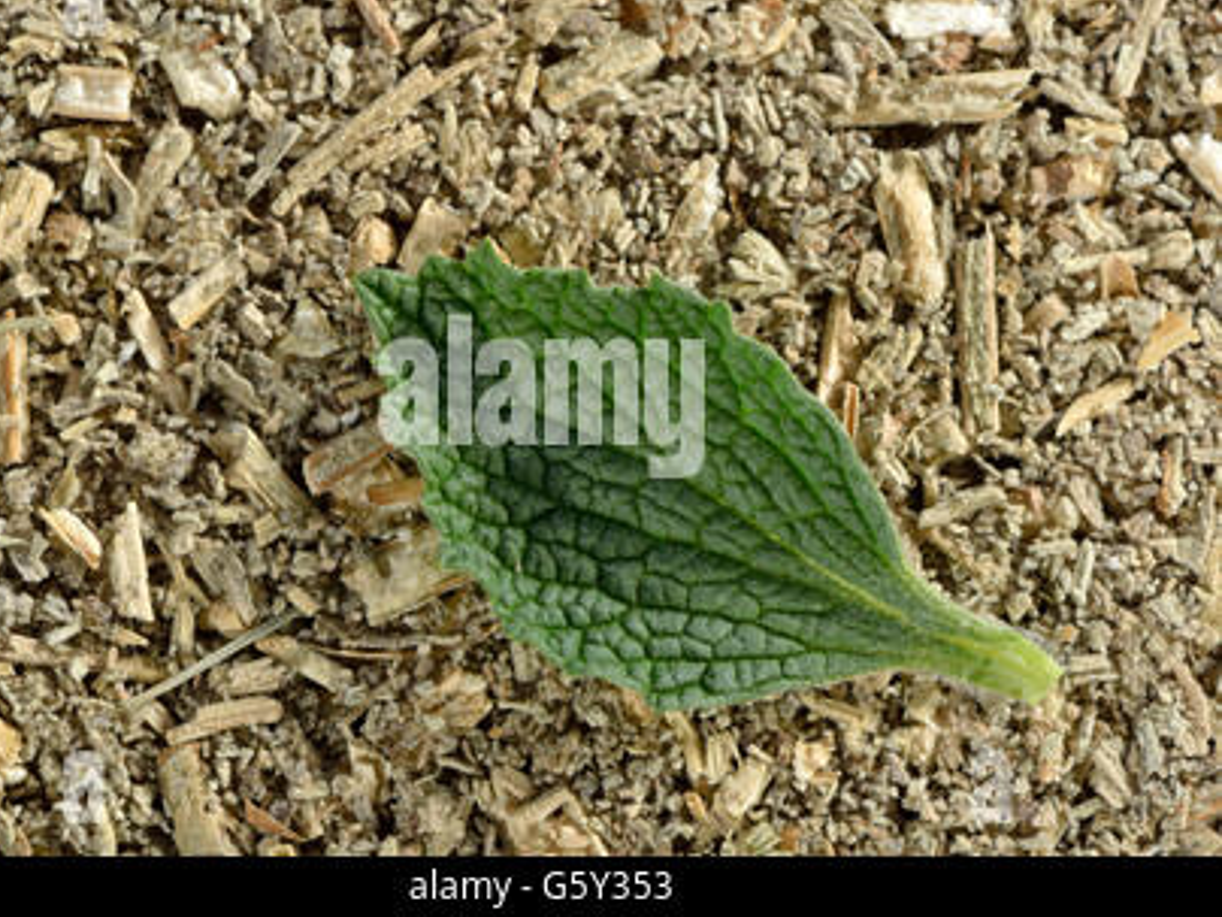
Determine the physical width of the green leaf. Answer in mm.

Roughly 16 mm.

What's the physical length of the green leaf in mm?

Roughly 35 mm.

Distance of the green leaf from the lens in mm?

Roughly 111 mm.

